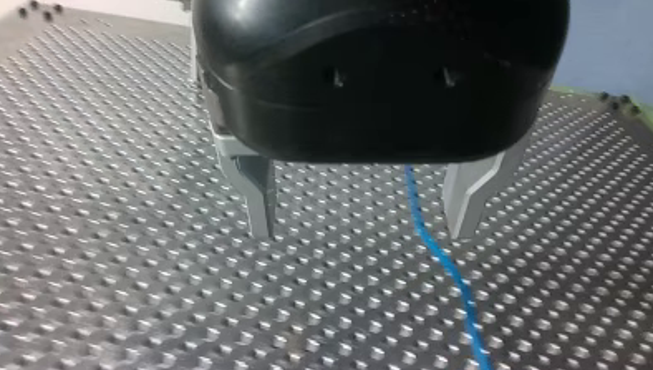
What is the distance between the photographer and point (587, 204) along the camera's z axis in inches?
18.69

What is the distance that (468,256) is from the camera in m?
0.395

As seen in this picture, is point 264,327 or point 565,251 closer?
point 264,327

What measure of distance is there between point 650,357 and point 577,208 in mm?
161

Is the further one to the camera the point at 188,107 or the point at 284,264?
the point at 188,107

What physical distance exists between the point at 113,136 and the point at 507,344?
1.179ft

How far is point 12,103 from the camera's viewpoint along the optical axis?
0.463 meters

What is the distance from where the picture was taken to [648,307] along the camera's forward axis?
0.376m

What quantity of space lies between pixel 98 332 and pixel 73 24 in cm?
47.8

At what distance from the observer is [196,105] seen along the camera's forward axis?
0.512m

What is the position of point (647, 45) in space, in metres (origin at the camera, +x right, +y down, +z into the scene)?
(0.422, -0.183, 0.671)

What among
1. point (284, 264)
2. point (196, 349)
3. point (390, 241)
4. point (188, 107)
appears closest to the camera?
point (196, 349)

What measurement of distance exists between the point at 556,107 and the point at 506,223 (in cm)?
28.4

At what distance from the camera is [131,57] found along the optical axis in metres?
0.579

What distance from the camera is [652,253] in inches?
16.92

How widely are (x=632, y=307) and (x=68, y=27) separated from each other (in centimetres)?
65.5

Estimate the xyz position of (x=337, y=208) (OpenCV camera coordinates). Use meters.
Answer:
(0.009, 0.019, 0.413)

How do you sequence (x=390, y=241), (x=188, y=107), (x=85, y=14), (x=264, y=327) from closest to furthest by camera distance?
1. (x=264, y=327)
2. (x=390, y=241)
3. (x=188, y=107)
4. (x=85, y=14)

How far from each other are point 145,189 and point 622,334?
36.7 cm

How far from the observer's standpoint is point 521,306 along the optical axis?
356 millimetres

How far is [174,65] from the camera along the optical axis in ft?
1.892

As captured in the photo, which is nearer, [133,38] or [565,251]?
[565,251]

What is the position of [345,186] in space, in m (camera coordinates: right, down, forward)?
(0.017, 0.001, 0.440)
